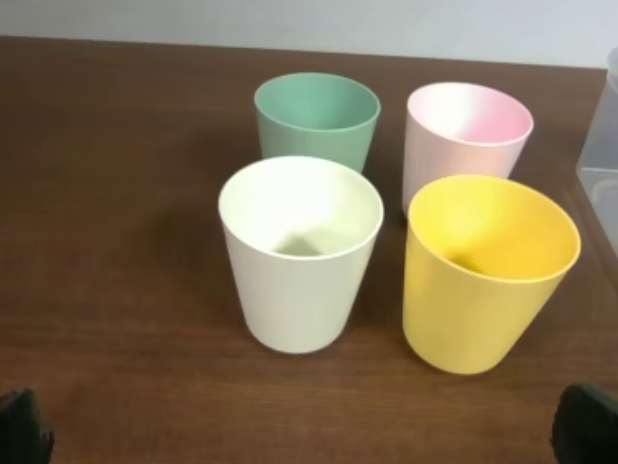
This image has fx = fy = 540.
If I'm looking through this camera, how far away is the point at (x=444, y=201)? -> 27.8 cm
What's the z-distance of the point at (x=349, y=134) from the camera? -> 31.2 cm
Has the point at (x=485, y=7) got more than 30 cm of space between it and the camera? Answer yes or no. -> yes
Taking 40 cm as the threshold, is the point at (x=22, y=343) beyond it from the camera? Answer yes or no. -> no
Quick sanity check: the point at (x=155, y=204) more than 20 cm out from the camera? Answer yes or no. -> yes
